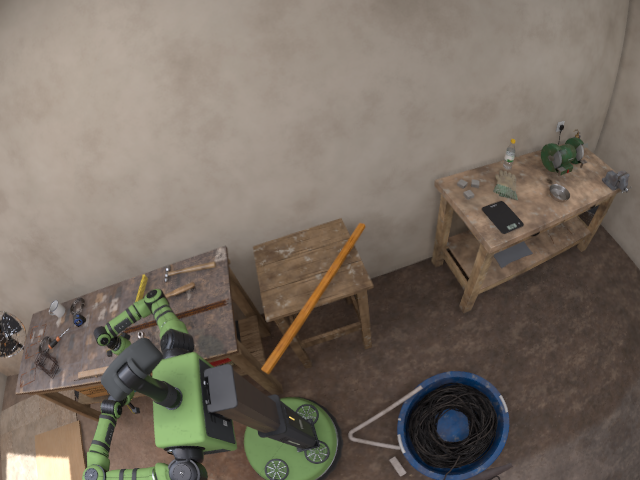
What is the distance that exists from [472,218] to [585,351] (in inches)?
55.66

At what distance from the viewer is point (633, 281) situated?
1786 mm

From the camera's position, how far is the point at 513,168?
1798 mm

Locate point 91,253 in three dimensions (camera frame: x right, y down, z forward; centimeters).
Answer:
(-134.2, 7.9, 151.6)

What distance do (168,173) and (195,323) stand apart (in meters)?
0.713

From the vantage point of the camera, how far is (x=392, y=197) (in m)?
1.855

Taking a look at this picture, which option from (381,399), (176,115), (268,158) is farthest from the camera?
(381,399)

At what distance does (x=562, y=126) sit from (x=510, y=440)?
2174mm

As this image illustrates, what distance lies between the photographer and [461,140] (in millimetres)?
1672

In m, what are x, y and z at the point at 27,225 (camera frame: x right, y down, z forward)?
(-1.649, -0.082, 1.235)

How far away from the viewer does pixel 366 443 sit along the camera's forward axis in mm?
1586

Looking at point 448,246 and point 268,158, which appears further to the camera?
point 448,246

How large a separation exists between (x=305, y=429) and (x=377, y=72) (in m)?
1.684

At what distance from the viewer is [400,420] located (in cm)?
154.7

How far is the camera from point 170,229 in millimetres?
1580

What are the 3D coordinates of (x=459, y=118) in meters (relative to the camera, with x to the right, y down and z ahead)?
(0.780, -0.680, 1.557)

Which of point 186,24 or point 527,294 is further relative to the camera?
point 527,294

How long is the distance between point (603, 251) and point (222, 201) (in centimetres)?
315.0

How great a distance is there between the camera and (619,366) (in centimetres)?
142.3

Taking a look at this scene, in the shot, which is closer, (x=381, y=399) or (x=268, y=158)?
(x=268, y=158)

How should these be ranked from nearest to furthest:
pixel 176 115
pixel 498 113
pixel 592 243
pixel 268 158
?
1. pixel 176 115
2. pixel 268 158
3. pixel 498 113
4. pixel 592 243

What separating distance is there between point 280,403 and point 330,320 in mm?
1186

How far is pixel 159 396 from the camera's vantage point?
653 mm
